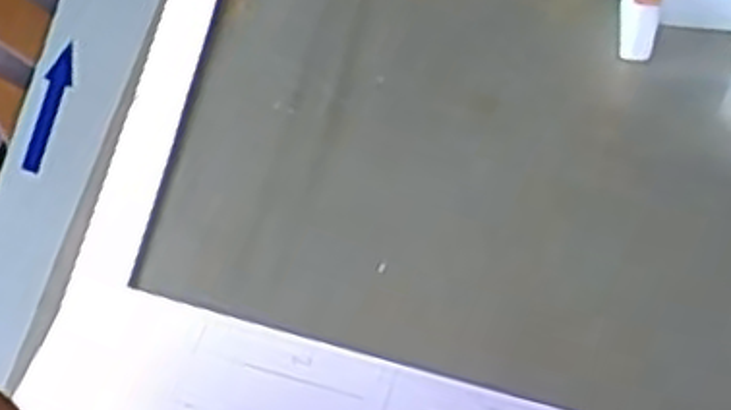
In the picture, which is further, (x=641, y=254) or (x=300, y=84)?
(x=300, y=84)

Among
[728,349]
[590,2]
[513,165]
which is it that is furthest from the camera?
[590,2]

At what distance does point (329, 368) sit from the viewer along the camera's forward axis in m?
0.535

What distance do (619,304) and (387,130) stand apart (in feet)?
0.500

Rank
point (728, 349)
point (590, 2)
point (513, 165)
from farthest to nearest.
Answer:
point (590, 2), point (513, 165), point (728, 349)

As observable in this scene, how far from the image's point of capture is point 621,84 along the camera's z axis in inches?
25.47

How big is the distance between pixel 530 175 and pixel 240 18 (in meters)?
0.193

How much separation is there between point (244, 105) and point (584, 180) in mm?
183

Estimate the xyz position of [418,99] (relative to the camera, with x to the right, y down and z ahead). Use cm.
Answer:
(2.8, -5.6, 63.1)

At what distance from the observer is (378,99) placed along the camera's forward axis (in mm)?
633

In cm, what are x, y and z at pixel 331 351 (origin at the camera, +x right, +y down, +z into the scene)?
(-1.5, 6.6, 53.8)

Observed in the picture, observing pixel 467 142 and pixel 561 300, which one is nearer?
pixel 561 300

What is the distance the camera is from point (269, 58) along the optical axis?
64.7 cm

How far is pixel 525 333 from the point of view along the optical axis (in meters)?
0.542

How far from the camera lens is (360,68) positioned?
640mm

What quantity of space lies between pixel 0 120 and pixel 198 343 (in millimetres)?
1074

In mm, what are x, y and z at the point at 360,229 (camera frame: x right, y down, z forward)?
(-2, 12, 585)

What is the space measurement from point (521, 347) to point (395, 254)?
0.262 ft

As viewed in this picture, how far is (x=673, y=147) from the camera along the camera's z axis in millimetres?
623

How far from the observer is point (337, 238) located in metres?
0.583

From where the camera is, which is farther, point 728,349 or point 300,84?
point 300,84

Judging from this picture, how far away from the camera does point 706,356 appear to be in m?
0.544

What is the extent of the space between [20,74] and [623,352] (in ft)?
3.891
